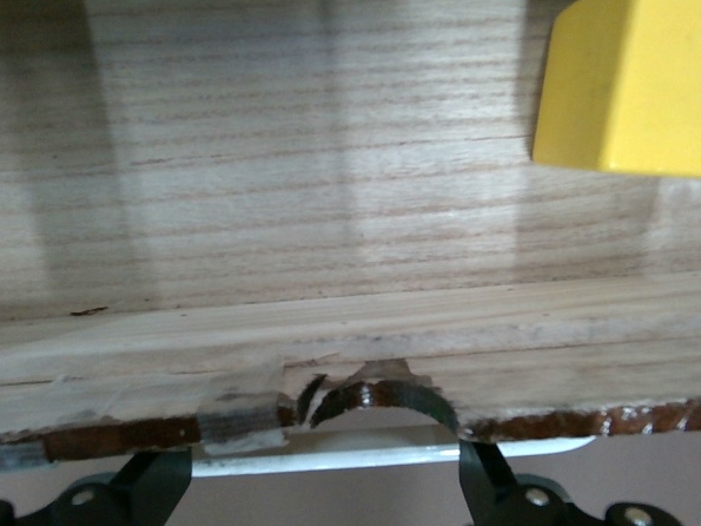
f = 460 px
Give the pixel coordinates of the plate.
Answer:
This photo doesn't show any plate.
Can the camera see the yellow block right now? Yes or no?
Answer:
yes
